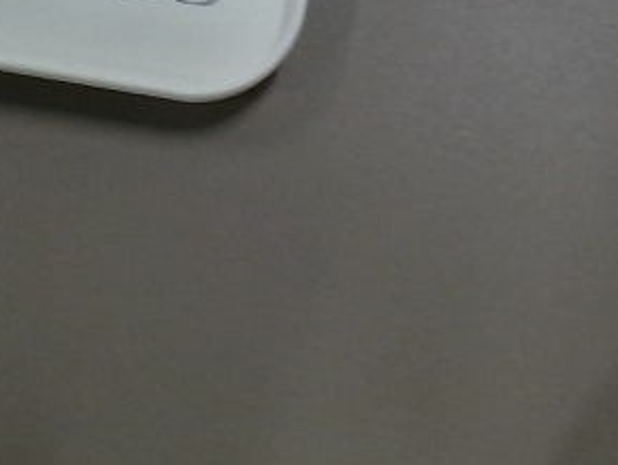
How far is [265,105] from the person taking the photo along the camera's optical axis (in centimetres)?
32.3

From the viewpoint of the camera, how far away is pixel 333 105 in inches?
12.78

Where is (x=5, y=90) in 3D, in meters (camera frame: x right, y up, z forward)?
(-0.100, 0.047, 0.319)

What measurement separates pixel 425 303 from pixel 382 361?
0.075 ft

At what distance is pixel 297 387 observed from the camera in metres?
0.307

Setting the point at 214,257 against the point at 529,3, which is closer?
the point at 214,257

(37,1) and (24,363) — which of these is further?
(37,1)

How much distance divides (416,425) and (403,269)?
0.049 metres

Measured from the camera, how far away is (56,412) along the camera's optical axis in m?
0.300

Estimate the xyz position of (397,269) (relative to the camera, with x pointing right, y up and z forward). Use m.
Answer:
(0.028, -0.012, 0.316)

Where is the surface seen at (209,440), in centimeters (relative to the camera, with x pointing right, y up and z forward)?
(-3.1, -6.4, 30.2)

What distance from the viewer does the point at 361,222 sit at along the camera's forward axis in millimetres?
318

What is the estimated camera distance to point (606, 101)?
1.085 ft

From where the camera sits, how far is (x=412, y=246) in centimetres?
31.8

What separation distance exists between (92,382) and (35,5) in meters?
0.126

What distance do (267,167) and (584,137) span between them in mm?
104

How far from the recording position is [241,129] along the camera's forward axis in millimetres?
321

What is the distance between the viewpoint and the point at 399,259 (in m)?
0.316

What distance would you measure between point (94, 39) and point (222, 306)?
0.098 m

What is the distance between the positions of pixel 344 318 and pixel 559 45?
11.6 cm

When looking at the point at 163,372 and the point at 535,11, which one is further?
the point at 535,11
